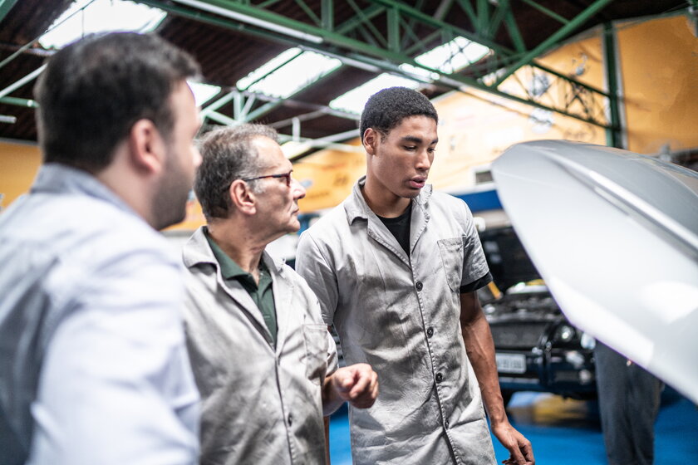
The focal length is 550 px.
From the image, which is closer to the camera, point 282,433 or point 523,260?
point 282,433

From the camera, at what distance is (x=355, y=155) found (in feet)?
47.0

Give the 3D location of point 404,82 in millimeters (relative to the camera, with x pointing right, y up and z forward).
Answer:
(1025, 2783, 10250)

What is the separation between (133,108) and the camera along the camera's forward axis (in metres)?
0.68

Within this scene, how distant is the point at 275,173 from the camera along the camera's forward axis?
56.2 inches

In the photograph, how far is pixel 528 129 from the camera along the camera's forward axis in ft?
36.1

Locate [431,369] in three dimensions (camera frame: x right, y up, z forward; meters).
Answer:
(0.24, -0.41, 1.63)

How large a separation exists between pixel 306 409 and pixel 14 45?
25.5 feet

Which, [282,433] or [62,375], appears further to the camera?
[282,433]

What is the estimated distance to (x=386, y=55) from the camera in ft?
21.7

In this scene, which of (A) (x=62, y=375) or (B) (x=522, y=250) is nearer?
(A) (x=62, y=375)

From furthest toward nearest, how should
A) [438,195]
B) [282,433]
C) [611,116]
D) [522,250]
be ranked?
[611,116] → [522,250] → [438,195] → [282,433]

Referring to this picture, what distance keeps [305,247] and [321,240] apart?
0.06 metres

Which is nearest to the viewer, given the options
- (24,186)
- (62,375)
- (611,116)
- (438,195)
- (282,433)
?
(62,375)

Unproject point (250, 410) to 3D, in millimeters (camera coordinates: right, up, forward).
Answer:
(-203, -368, 1141)

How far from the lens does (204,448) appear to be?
110 cm

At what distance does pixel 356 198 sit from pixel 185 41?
814 centimetres

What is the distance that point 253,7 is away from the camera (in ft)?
17.3

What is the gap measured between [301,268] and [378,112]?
57 centimetres

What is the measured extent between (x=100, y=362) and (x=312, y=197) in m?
15.1

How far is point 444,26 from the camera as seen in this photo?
7391 mm

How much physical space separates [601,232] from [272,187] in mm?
860

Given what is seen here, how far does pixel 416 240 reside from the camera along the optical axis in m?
1.74
